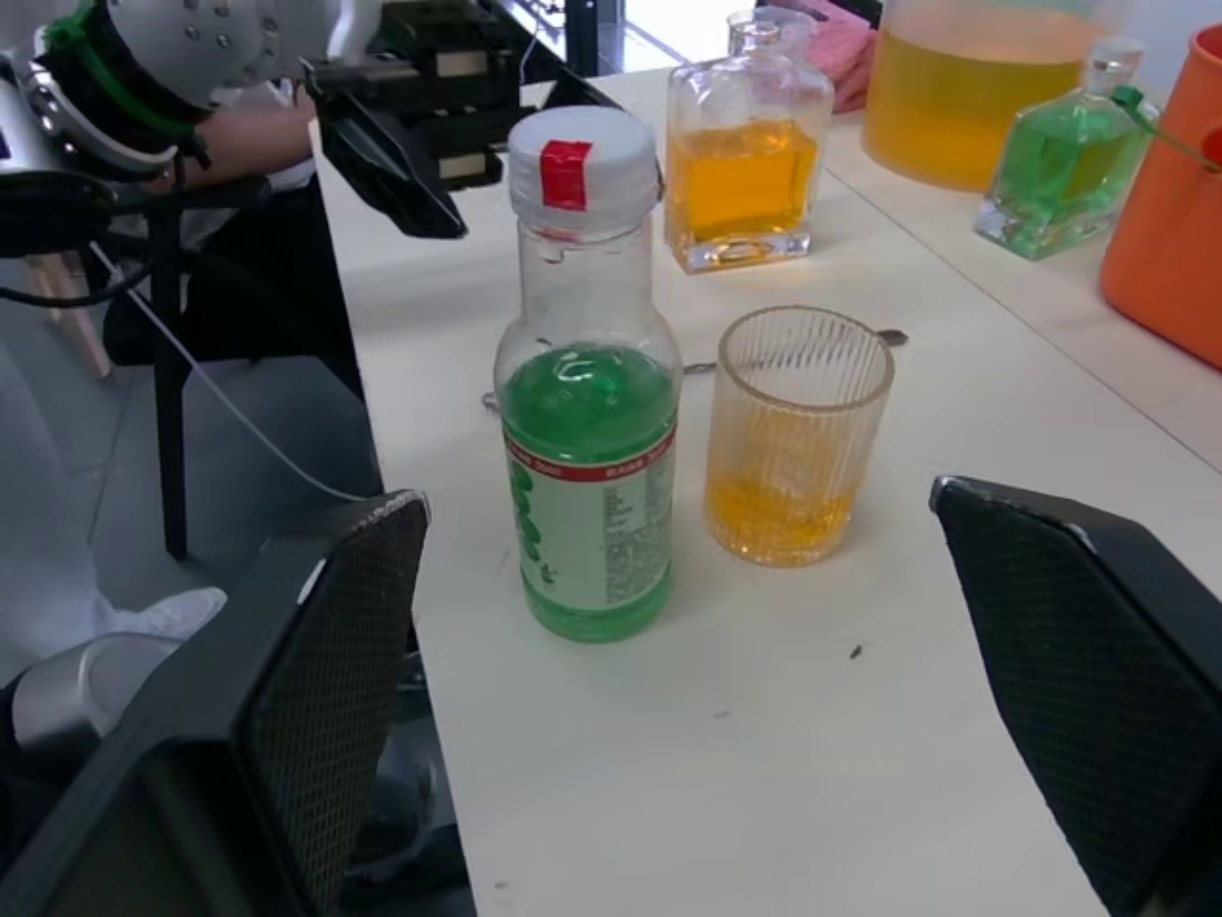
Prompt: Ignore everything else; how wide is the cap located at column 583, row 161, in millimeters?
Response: about 37 millimeters

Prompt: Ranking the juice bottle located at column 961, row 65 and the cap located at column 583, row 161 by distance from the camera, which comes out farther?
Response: the juice bottle

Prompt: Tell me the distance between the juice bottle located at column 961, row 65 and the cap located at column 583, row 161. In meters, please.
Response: about 0.488 meters

